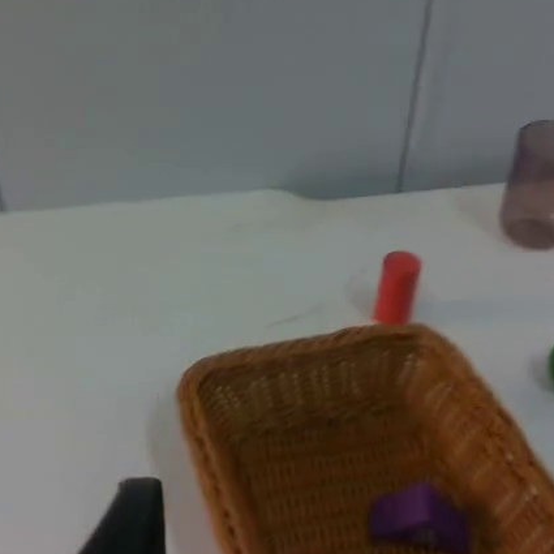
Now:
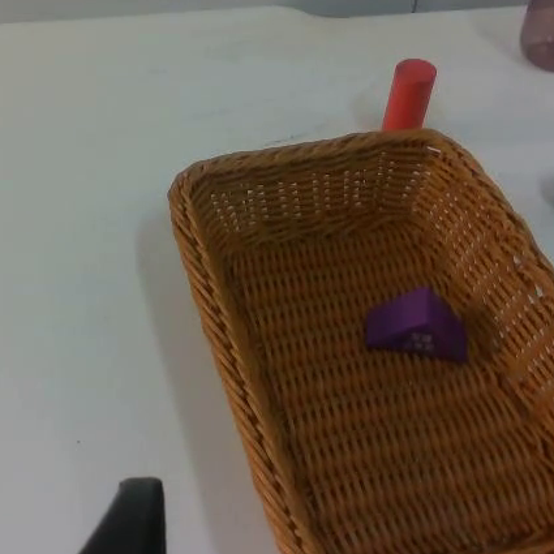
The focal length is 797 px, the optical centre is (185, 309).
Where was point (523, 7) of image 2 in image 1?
[501, 184]
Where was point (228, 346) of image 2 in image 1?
[237, 551]
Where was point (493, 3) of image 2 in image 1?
[472, 181]
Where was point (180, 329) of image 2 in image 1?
[190, 521]
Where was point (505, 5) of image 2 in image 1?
[484, 183]
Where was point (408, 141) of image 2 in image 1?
[400, 334]
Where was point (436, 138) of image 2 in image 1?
[425, 333]
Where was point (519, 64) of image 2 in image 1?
[500, 242]
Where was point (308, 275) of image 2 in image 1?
[312, 463]
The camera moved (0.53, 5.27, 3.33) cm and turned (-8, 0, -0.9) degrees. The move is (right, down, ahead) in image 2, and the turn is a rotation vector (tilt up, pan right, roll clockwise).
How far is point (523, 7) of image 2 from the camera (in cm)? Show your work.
In image 1: (501, 184)
Lens distortion: small
Without the rotation = (501, 184) rotated by (8, 0, 0.9) degrees = (514, 72)
Disparity in y = 72 - 7 = 65 px
Pixels from centre = 72 - 309 = -237 px
Depth = (focal length · move down - pixels from centre · move ahead) / disparity = (797 · 5.27 - (-237) · 3.33) / 65 = (4200.19 - (-789.21)) / 65 = 4989.4 / 65 = 76.8 cm
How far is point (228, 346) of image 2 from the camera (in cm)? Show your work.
In image 1: (237, 551)
Lens distortion: small
Without the rotation = (237, 551) rotated by (8, 0, 0.9) degrees = (233, 434)
Disparity in y = 434 - 346 = 88 px
Pixels from centre = 434 - 309 = 125 px
Depth = (focal length · move down - pixels from centre · move ahead) / disparity = (797 · 5.27 - 125 · 3.33) / 88 = (4200.19 - 416.25) / 88 = 3783.94 / 88 = 43.0 cm
